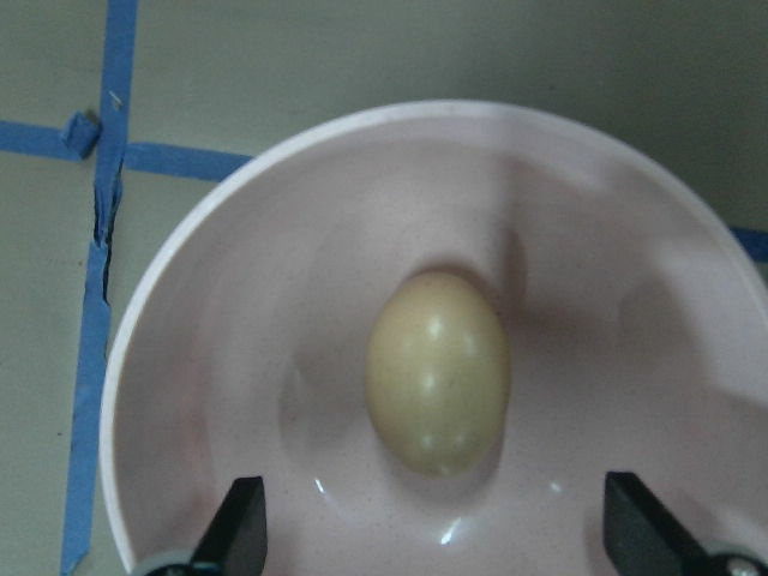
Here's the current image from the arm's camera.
Does moving the bowl at 156,349 to the image centre require decreasing its x-coordinate?
No
To get the bowl at 156,349 centred in the shot as soon as possible, should the camera turn left or right?
Left
